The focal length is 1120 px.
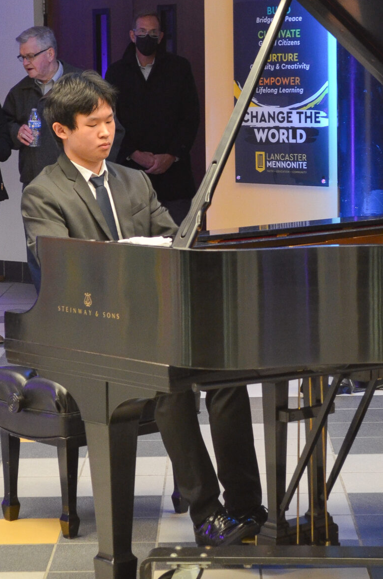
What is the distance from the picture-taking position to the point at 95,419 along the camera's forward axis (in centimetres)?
263

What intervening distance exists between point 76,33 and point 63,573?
549cm

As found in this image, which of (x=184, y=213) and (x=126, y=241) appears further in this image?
(x=184, y=213)

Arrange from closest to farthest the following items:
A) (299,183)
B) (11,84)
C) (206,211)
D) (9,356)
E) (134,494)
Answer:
(206,211)
(9,356)
(134,494)
(299,183)
(11,84)

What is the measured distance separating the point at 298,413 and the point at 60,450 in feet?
2.44

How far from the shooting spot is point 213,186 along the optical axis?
2.42 m

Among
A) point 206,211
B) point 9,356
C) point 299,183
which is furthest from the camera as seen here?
point 299,183

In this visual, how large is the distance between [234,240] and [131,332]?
40 cm

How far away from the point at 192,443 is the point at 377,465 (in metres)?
1.13

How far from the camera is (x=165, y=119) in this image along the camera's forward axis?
6.25 meters

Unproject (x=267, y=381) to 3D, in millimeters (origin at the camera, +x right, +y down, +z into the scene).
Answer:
(180, 218, 2674)

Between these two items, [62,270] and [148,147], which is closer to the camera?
[62,270]

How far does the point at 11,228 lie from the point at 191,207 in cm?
593

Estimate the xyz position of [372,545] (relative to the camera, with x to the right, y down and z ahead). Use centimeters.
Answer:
(50, 70, 311)

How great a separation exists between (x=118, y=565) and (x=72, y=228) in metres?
0.90

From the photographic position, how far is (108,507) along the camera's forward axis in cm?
270

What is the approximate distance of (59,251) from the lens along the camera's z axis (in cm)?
261

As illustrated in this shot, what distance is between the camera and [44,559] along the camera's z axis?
3.11 meters

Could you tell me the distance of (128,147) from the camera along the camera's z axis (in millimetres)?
6363

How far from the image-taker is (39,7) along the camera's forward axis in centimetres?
790

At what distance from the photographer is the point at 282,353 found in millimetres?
2374

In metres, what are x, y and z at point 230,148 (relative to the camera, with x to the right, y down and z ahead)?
(0.09, -0.31, 2.47)
